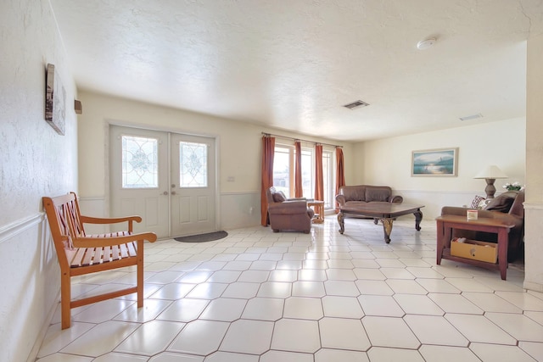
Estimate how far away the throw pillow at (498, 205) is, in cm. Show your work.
Opposite edges: (485, 208), (514, 197)
Physical span ≈ 36.6 cm
Span in the image = sqrt((514 - 485)^2 + (208 - 197)^2) = 31 px
Focal length ≈ 220 px
Depth = focal length * physical span / span in the image = 220 * 36.6 / 31 = 259.7 cm
